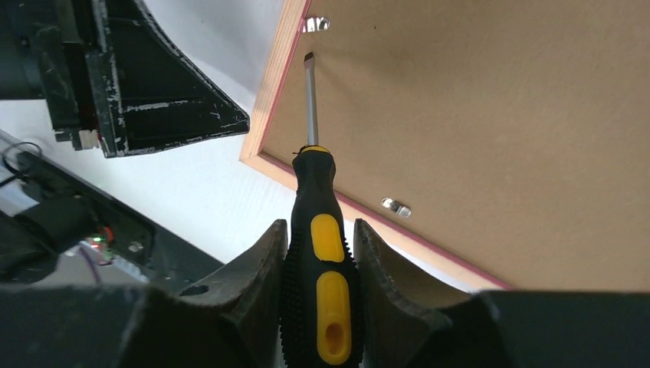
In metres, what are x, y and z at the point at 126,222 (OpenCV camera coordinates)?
(-0.238, 0.049, 0.400)

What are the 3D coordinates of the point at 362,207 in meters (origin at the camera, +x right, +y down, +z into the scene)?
(0.033, 0.020, 0.272)

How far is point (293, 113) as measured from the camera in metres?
0.257

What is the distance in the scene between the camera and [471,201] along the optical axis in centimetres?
24.1

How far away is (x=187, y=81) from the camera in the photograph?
183mm

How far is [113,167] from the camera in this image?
37.1cm

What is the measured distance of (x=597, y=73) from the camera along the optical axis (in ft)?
0.610

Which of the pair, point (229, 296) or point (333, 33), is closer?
point (229, 296)

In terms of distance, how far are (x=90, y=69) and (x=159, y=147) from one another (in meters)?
0.049

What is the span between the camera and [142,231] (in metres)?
0.398

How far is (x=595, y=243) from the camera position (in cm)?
22.7

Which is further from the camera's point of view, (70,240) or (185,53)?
(70,240)

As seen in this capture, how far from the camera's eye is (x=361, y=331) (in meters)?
0.106

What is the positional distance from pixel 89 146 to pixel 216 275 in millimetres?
119

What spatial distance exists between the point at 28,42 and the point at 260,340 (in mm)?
154

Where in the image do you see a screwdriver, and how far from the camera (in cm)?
[322,307], 10.4 cm

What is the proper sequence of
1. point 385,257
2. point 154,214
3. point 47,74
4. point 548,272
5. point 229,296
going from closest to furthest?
1. point 229,296
2. point 385,257
3. point 47,74
4. point 548,272
5. point 154,214

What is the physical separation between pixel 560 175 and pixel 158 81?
0.830 feet
